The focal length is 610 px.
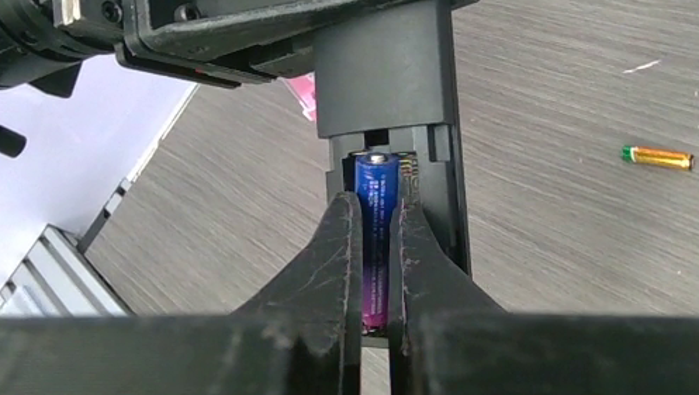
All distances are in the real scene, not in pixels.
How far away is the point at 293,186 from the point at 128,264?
19.7 cm

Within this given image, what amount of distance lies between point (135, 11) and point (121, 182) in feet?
1.875

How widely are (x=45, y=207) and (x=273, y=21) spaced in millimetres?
645

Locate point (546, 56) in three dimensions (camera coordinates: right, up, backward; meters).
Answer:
(0.151, 0.108, -0.449)

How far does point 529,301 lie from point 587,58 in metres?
0.184

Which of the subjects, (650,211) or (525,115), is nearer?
(650,211)

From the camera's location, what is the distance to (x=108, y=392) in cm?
3.3

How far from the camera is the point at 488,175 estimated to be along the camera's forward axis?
43.8 cm

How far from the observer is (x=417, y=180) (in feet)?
0.488

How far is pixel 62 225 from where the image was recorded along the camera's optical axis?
0.727m

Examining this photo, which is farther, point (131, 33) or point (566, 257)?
point (566, 257)

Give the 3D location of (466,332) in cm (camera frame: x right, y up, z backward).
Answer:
(0.7, -0.7, -3.4)

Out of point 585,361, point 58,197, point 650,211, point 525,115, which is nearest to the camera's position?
point 585,361

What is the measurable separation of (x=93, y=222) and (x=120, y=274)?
0.110m

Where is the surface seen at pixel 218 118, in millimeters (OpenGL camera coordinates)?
(-133, 82, -629)

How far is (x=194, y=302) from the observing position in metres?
0.549

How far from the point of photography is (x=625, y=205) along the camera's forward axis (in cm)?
37.8

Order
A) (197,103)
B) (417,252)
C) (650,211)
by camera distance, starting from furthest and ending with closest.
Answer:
(197,103) → (650,211) → (417,252)

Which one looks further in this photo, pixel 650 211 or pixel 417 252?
pixel 650 211

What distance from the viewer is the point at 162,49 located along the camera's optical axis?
16.2 centimetres

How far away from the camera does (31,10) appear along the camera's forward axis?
19.9 centimetres

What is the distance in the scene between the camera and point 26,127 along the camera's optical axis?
2.158ft

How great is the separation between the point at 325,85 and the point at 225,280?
1.323 ft
